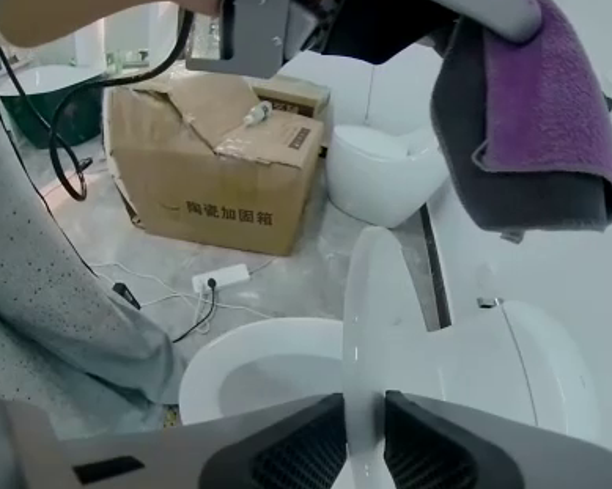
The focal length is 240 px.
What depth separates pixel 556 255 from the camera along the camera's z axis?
442 millimetres

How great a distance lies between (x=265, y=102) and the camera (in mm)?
1056

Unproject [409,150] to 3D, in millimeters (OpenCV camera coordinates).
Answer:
(528, -521, 1158)

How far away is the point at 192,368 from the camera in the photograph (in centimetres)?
37.6

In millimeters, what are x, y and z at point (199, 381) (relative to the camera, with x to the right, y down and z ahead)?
(-194, 225, 366)

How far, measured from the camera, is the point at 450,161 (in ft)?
0.412

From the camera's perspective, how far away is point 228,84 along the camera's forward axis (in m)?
0.979

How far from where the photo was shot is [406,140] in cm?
126.1

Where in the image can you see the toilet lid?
(375, 313)

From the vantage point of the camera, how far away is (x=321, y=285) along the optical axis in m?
1.031

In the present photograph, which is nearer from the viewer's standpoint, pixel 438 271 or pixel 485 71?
pixel 485 71

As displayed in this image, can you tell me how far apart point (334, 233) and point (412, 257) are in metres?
0.470

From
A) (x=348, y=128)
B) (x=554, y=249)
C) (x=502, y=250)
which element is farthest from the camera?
(x=348, y=128)

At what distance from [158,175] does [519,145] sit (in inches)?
40.34

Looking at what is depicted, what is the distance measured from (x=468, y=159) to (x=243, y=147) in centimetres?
83.8

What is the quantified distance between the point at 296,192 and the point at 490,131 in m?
0.783

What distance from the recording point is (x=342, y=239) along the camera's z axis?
1.254 metres

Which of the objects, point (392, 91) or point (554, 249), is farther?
point (392, 91)
